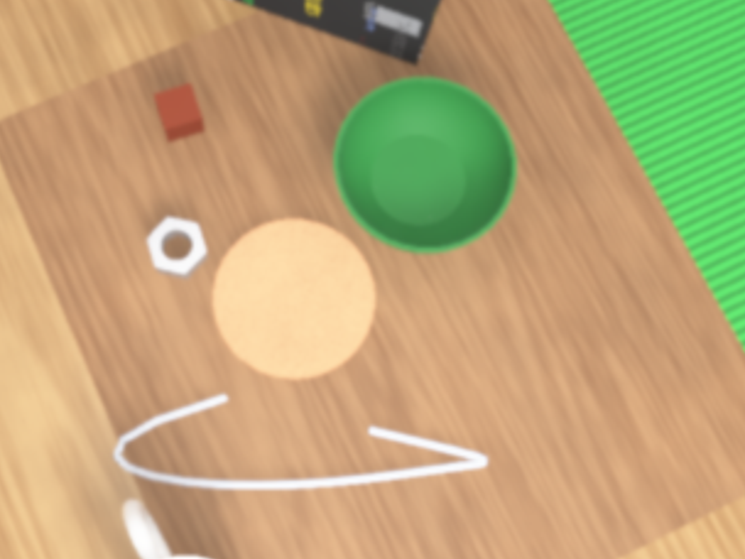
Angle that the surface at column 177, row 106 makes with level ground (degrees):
0°
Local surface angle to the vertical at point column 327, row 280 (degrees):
90°
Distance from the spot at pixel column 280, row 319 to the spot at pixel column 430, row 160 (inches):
5.6 inches
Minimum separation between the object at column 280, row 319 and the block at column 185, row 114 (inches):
2.9 inches
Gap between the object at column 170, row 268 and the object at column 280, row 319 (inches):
0.4 inches
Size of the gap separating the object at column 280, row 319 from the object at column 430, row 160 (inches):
0.7 inches
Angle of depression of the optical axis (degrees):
77°
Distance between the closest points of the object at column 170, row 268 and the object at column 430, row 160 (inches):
3.5 inches
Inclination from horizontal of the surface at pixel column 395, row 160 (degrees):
0°
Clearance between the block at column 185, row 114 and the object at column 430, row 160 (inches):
3.4 inches
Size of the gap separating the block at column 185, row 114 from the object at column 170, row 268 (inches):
2.1 inches
